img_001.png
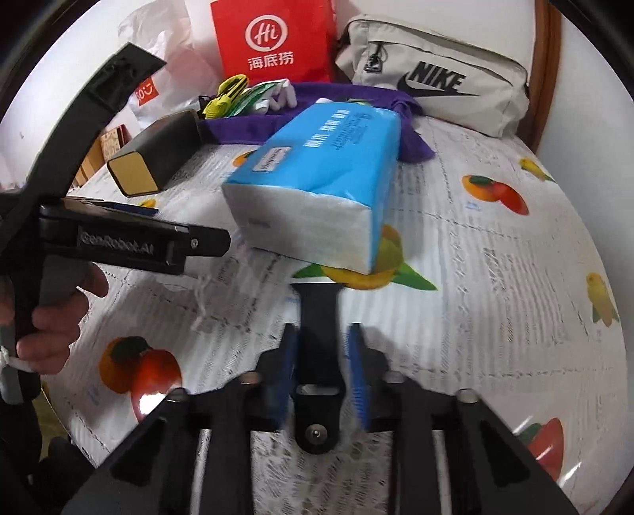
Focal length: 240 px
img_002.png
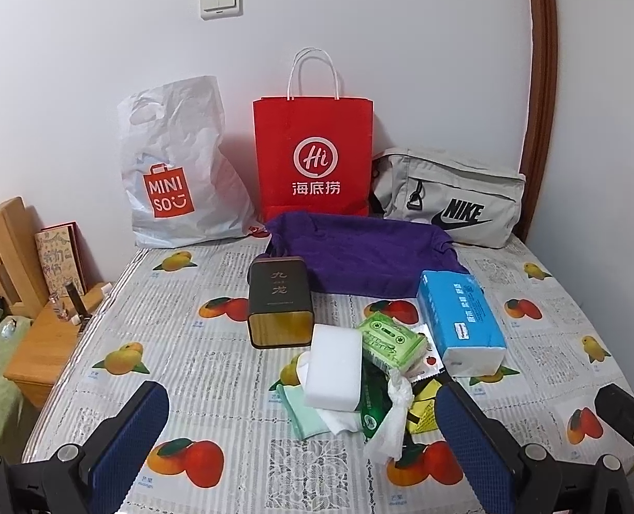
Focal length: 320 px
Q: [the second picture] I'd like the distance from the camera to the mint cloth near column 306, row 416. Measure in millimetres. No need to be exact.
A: 308 mm
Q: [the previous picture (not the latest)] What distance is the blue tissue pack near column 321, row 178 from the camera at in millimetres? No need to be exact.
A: 117 mm
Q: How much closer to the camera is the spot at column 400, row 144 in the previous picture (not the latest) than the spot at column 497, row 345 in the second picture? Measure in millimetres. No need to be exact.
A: 117 mm
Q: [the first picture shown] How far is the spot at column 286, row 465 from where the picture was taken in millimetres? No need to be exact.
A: 86 mm
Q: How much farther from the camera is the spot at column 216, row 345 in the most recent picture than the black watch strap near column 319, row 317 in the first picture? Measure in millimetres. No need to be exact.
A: 264 mm
